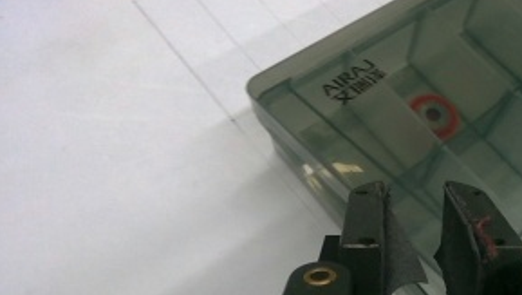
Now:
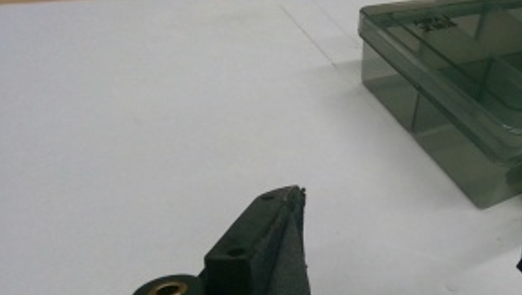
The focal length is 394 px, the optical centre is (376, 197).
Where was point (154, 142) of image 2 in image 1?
out of view
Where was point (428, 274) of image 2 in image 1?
hidden
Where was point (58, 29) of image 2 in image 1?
out of view
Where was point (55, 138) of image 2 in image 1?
out of view
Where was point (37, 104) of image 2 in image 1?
out of view
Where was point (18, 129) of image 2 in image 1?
out of view
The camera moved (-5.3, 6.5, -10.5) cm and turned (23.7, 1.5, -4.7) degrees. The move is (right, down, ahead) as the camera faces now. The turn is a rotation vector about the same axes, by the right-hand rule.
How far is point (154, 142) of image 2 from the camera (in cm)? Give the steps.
In image 1: out of view, so can't triangulate
Depth by eye ≈ 31.8 cm
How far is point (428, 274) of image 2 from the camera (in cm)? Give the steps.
In image 1: hidden, so can't triangulate
Depth by eye ≈ 26.6 cm
